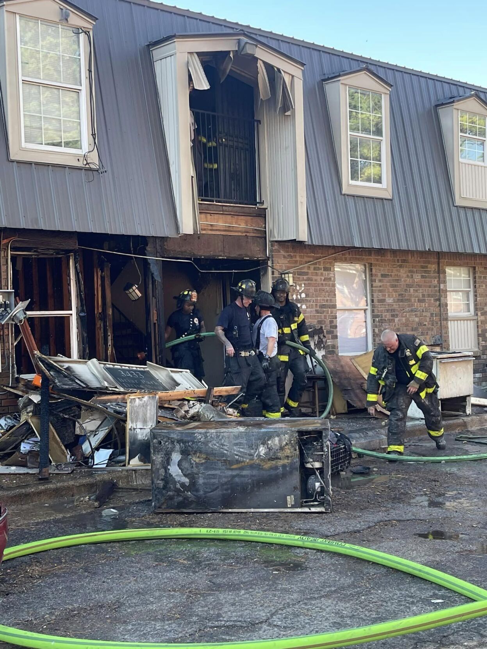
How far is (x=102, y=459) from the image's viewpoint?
324 inches

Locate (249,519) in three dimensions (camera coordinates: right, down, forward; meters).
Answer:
(0.05, 1.72, 6.34)

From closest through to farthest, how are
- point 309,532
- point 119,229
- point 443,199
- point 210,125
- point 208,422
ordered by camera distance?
1. point 309,532
2. point 208,422
3. point 119,229
4. point 210,125
5. point 443,199

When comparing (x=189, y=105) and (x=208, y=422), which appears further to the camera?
(x=189, y=105)

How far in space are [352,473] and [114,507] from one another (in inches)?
111

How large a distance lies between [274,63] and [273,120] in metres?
1.07

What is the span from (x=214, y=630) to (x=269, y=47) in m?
9.15

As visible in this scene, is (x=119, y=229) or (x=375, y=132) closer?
(x=119, y=229)

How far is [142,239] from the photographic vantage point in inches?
422

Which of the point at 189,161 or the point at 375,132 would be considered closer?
the point at 189,161

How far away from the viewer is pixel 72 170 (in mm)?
9633

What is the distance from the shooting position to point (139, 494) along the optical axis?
24.5ft

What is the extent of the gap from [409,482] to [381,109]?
26.9 ft

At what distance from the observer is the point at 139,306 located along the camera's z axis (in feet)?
43.2

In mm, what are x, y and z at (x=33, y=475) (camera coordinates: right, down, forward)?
(-2266, 1633, 7793)

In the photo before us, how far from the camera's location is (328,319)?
13.0 meters

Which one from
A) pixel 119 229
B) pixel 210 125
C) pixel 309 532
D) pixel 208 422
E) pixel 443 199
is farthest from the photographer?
pixel 443 199

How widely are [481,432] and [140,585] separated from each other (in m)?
7.91

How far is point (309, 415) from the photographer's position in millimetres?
11961

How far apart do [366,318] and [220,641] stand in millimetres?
10405

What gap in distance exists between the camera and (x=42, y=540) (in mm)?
5754

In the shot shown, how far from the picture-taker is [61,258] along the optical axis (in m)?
10.1

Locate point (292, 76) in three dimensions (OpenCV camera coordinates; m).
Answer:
(0.78, -3.98, 11.55)
